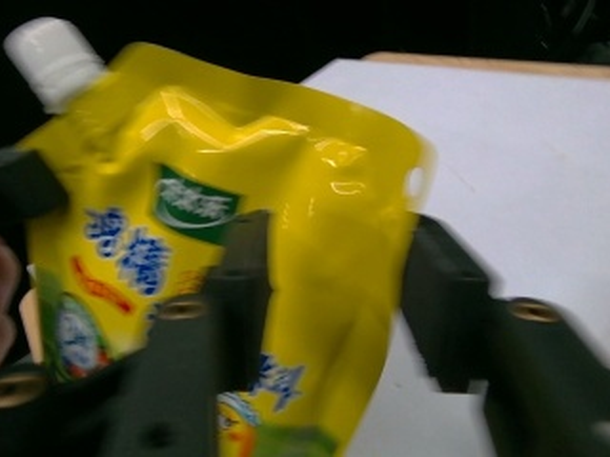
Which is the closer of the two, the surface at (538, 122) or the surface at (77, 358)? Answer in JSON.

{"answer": "surface at (77, 358)"}

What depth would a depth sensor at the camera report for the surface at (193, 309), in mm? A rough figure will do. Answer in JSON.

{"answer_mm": 67}

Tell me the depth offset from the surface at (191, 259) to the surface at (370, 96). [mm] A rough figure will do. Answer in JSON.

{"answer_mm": 379}

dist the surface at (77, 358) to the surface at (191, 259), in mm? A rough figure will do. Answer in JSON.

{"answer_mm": 80}

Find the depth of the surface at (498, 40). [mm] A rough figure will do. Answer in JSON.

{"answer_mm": 1367}

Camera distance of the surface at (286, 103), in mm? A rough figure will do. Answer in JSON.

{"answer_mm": 118}

